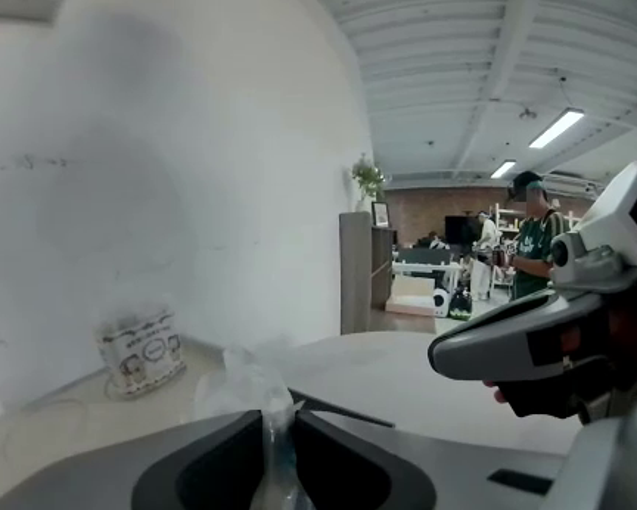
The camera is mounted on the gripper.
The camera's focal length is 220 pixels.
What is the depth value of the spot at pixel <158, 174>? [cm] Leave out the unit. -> 26.8
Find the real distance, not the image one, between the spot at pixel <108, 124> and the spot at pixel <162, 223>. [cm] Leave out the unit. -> 15.4
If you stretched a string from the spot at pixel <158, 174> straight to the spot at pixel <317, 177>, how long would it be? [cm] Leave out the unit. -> 55.8
